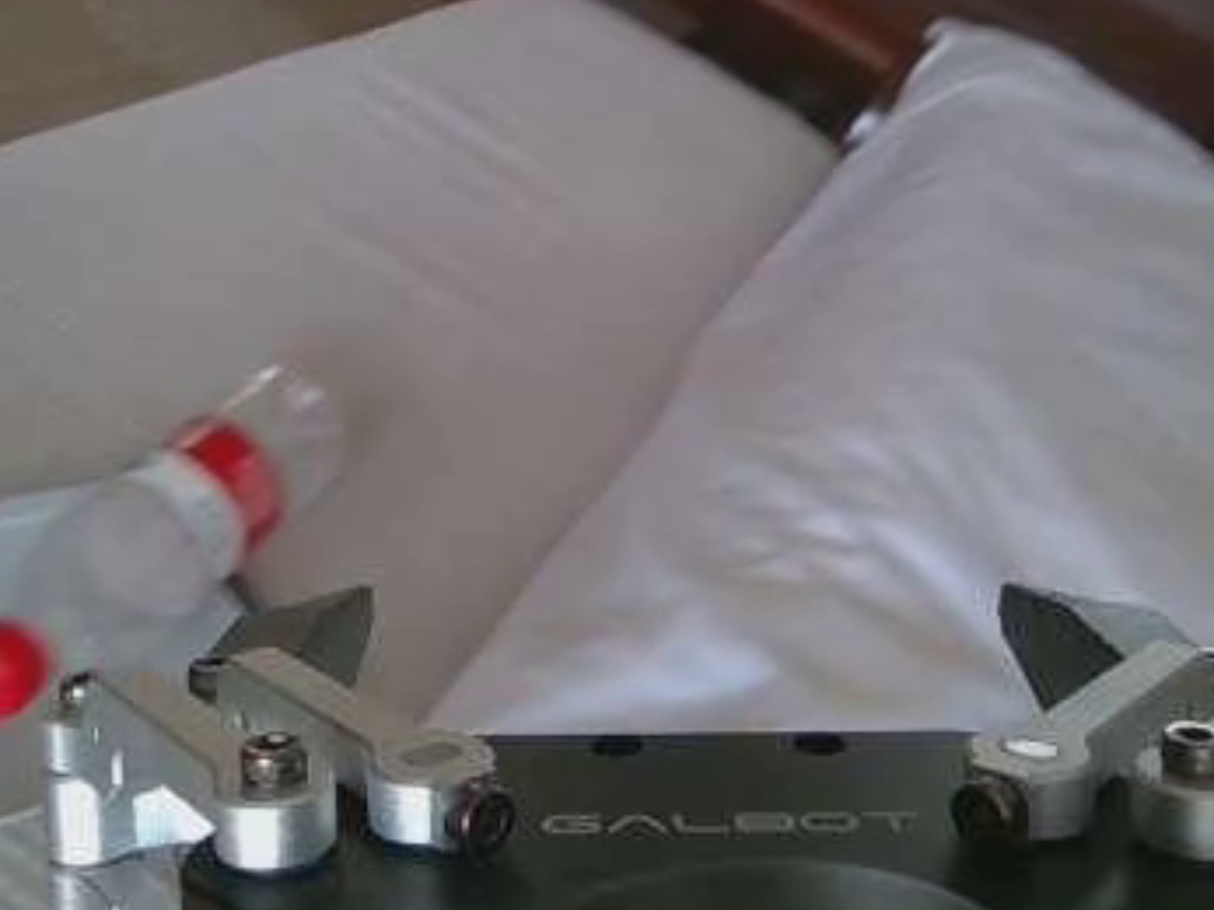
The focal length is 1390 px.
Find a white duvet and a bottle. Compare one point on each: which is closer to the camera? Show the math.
White duvet: at (1023, 351), depth: about 81.0 cm
Bottle: at (162, 533), depth: about 53.8 cm
Compare the depths: 53.8 < 81.0
Closer to the camera: bottle
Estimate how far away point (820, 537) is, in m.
0.546
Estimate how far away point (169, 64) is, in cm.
201.7
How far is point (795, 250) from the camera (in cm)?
106.9
